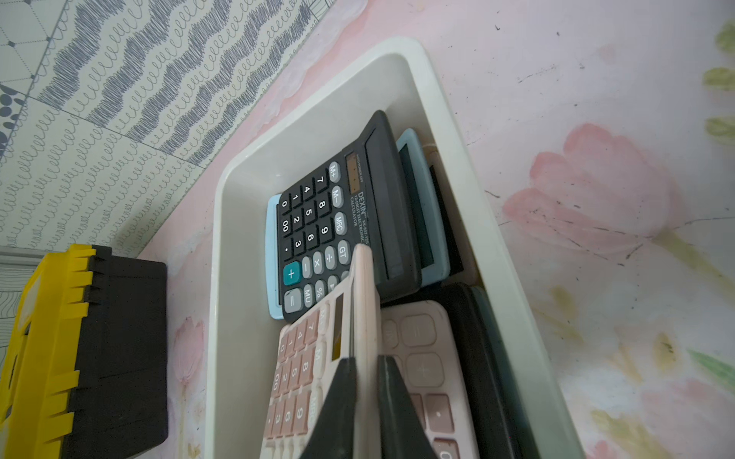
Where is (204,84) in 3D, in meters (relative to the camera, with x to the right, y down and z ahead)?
(-0.314, -0.257, 0.507)

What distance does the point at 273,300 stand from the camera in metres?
0.239

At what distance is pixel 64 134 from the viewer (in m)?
0.470

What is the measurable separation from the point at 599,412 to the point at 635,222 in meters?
0.131

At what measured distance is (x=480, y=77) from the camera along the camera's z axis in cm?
28.4

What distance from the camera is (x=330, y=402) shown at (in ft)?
0.233

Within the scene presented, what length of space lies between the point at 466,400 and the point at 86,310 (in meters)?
0.593

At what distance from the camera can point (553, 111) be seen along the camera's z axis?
0.238m

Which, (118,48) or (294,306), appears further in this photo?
(118,48)

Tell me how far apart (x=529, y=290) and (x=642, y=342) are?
0.231ft

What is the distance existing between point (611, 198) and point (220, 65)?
24.19 inches

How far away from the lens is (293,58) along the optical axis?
50.1 centimetres

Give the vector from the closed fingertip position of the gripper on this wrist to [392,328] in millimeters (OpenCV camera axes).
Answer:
(19, 16, 80)

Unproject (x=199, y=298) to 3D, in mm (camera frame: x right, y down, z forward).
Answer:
(-314, 133, 492)

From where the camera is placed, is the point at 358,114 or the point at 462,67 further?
the point at 462,67

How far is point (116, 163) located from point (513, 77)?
0.732m

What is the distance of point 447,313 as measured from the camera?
0.551 ft

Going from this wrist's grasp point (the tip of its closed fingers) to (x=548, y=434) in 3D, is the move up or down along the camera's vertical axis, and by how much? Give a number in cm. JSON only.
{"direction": "down", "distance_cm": 1.7}

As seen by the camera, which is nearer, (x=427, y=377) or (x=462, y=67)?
(x=427, y=377)

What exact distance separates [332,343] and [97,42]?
1.906 feet

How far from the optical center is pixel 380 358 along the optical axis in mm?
89

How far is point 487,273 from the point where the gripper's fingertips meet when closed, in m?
0.061

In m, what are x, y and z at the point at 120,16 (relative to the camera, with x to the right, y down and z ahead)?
(-0.373, -0.297, 0.393)

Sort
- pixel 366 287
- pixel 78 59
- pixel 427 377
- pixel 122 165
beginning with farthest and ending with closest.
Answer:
pixel 122 165
pixel 78 59
pixel 427 377
pixel 366 287

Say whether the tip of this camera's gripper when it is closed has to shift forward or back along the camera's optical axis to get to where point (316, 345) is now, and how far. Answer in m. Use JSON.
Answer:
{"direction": "forward", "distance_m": 0.058}

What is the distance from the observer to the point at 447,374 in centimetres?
15.1

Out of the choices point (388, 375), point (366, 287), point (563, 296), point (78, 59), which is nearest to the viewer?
point (388, 375)
